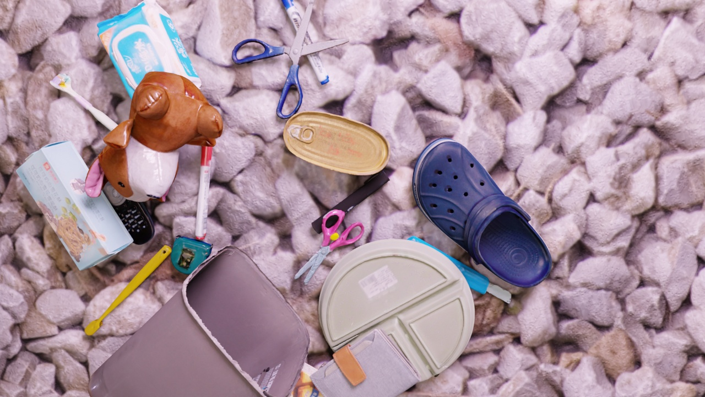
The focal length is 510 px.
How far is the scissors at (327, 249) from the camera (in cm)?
74.6
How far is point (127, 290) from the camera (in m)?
0.764
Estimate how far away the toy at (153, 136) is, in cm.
65.9
